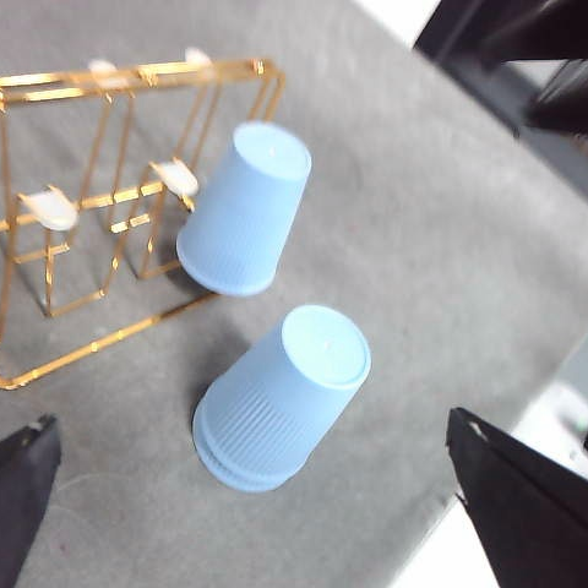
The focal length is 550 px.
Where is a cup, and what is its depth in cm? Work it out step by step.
Location: (268, 409)
Edge pixels: (242, 357), (321, 437)
Size in the image = sqrt((321 - 242)^2 + (437 - 357)^2) = 112 px
Real size ≈ 6.7 cm
Depth = focal length * real size / size in the image = 550 * 6.7 / 112 = 32.9 cm
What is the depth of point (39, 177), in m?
0.48
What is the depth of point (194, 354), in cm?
43.0
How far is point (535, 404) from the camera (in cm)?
54.1
